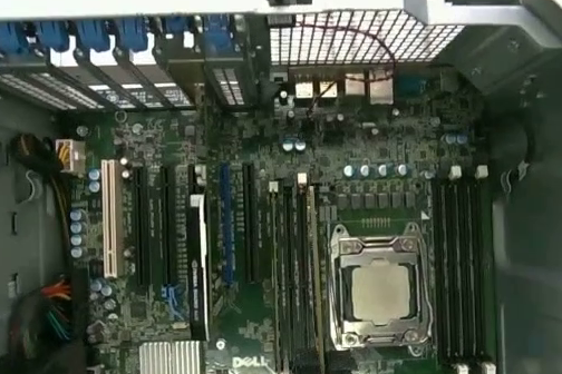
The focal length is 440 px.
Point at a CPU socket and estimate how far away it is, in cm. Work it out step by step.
Position in the image: (379, 305)
Endpoints: (377, 236), (382, 346)
Span in the image = sqrt((382 - 377)^2 + (346 - 236)^2) = 110 px
True span ≈ 8.4 cm
Depth = focal length * true span / span in the image = 440 * 8.4 / 110 = 33.6 cm
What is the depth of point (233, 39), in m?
0.228
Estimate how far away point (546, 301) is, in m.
0.278
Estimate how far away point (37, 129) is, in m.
0.304
